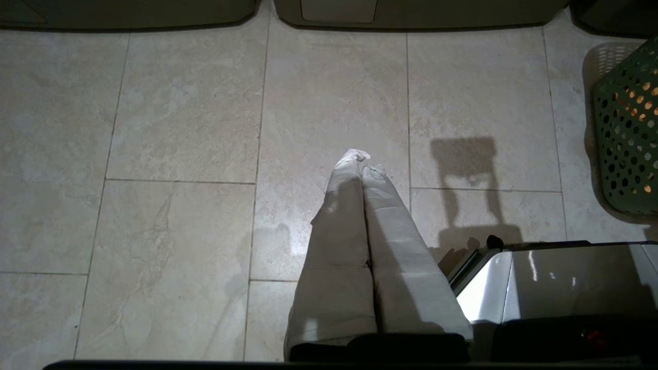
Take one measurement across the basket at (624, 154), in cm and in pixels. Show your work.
Actual size ≈ 33.1 cm
Opposite edges: (624, 58), (624, 212)
Size in the image = 212 - 58 = 154 px
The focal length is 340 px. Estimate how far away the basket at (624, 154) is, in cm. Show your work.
Distance from the camera = focal length * actual size / size in the image = 340 * 33.1 / 154 = 73.1 cm
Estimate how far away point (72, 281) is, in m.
0.752
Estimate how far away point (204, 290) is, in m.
0.742
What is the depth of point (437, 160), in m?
0.790
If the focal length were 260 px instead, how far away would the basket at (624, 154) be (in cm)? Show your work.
Distance from the camera = focal length * actual size / size in the image = 260 * 33.1 / 154 = 55.9 cm
